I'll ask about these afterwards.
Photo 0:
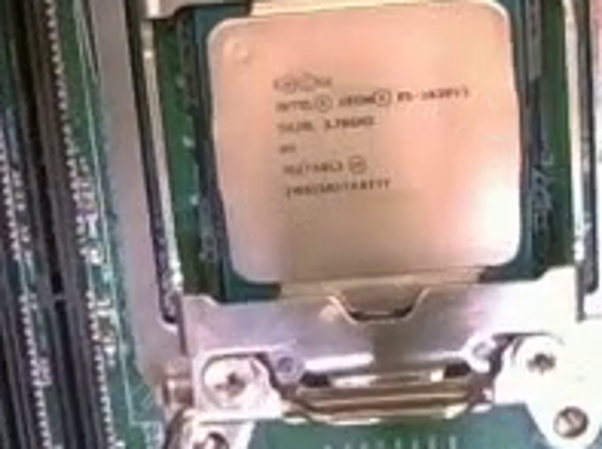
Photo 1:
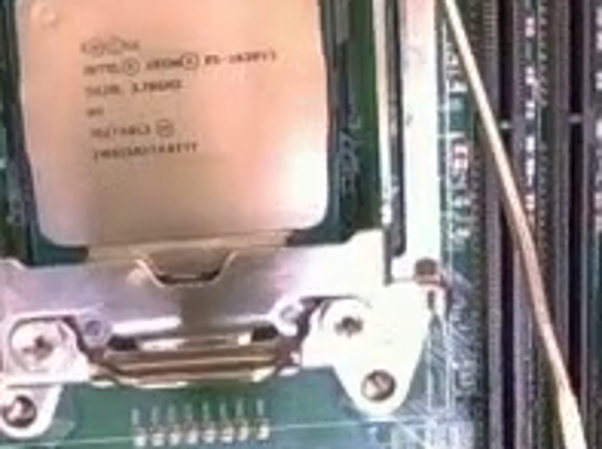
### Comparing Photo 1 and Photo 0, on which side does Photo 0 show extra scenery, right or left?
left

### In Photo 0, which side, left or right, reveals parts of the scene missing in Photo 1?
left

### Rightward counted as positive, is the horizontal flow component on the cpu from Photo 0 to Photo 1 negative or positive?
negative

